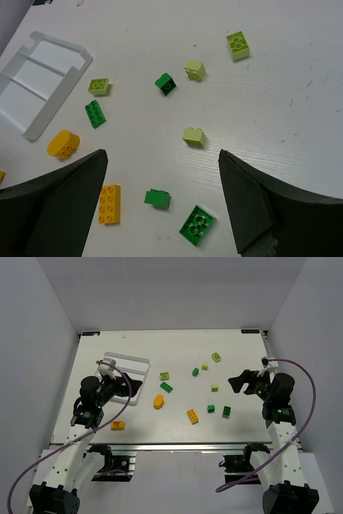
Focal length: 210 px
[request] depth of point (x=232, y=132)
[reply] 14.0 inches
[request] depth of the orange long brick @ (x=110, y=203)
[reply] 14.4 inches
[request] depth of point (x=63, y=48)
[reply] 24.2 inches
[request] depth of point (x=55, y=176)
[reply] 3.7 inches
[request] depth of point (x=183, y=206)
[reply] 13.4 inches
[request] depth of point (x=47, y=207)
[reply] 3.1 inches
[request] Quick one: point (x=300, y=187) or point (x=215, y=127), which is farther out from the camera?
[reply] point (x=215, y=127)
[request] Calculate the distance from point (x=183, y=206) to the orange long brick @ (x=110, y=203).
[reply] 5.1 inches
